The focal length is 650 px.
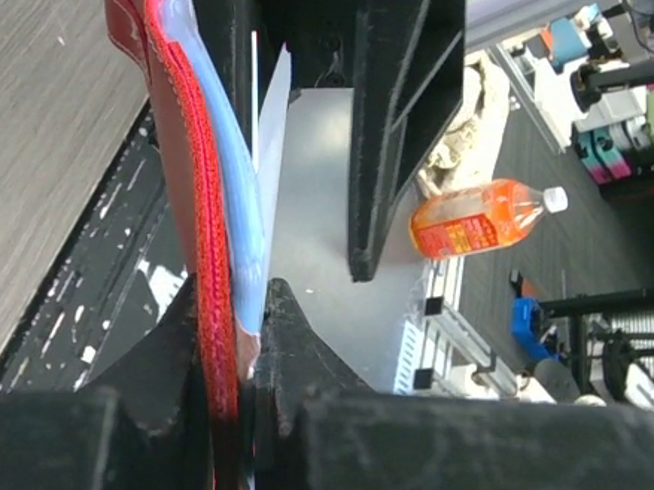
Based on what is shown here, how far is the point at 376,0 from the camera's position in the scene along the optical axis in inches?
6.04

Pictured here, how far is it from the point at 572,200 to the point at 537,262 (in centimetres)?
103.5

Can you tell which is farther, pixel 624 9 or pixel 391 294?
pixel 624 9

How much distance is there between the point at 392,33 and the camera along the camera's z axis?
15.4 centimetres

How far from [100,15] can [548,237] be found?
3933 mm

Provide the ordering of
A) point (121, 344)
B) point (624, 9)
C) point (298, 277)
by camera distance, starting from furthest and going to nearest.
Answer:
point (624, 9)
point (298, 277)
point (121, 344)

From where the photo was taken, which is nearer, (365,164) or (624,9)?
(365,164)

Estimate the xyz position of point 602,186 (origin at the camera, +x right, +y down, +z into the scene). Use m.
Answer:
(2.053, -0.448, 5.139)

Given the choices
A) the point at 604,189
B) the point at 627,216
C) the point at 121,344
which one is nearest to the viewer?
the point at 121,344

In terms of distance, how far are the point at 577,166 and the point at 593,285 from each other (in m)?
0.92

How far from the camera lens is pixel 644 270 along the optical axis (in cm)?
578.9

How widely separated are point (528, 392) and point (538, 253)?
303.9cm

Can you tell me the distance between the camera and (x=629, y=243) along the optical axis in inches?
220.63

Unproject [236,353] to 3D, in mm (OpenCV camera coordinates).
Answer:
(-14, 16, 98)

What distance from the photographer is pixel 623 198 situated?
17.024ft

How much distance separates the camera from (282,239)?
2.379 ft

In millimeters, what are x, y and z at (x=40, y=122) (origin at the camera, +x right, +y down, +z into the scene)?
(-238, -101, 504)

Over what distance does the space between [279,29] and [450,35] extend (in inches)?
1.94

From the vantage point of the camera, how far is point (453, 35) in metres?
0.18

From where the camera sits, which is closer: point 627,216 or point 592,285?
point 592,285

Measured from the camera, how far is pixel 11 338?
1.487 ft

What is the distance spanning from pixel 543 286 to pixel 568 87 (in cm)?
251.9

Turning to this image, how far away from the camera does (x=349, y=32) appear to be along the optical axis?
0.19 meters
